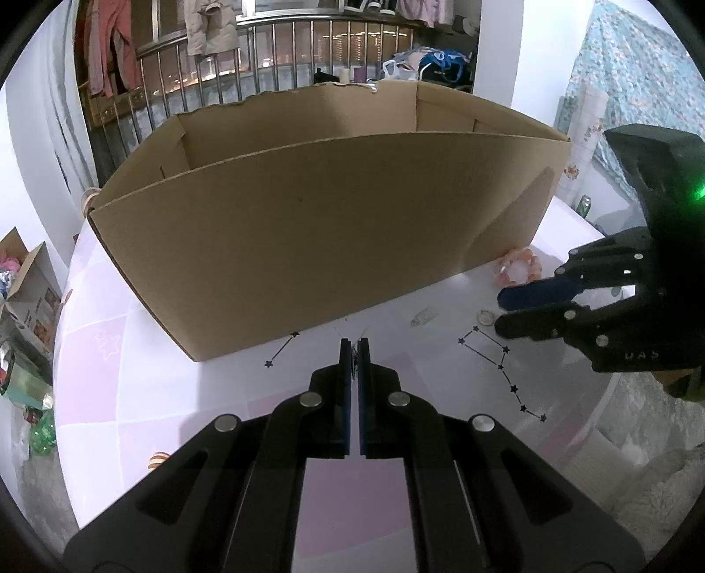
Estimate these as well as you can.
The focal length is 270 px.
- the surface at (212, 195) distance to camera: 0.080 m
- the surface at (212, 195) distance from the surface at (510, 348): 0.181 m
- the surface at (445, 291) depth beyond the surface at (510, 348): 0.032 m
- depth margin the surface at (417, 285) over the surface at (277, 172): 0.094 m
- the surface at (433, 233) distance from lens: 0.145 m
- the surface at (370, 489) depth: 0.101 m
